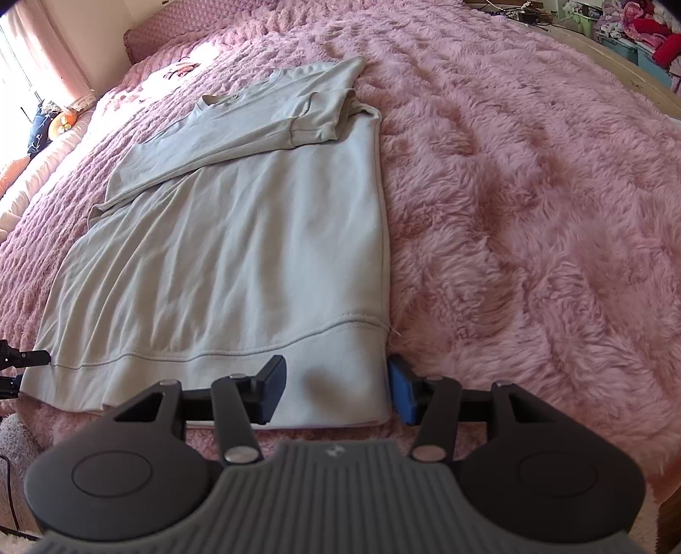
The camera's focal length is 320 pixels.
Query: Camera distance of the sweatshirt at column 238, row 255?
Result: Depth: 249 mm.
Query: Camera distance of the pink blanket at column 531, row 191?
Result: Depth: 185 mm.
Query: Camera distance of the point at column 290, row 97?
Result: Depth: 427 mm.
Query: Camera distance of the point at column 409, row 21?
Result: Depth: 646 mm.
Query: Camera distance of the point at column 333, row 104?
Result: Depth: 323 mm.
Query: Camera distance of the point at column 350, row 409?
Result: Depth: 147 mm.
